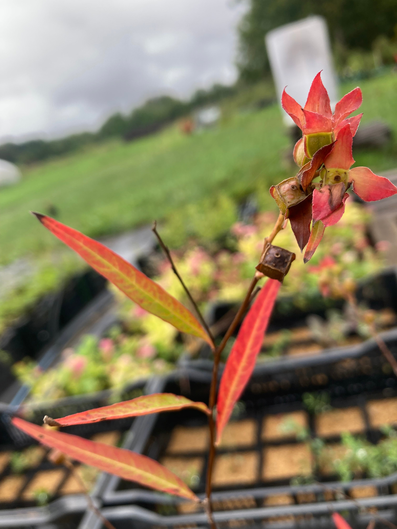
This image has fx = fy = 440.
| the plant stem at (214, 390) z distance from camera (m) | 0.08 |
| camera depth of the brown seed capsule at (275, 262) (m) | 0.06 |
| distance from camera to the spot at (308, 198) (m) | 0.06 |
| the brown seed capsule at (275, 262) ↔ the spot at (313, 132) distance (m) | 0.02 |
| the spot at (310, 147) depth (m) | 0.06 |
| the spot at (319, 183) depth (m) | 0.06 |
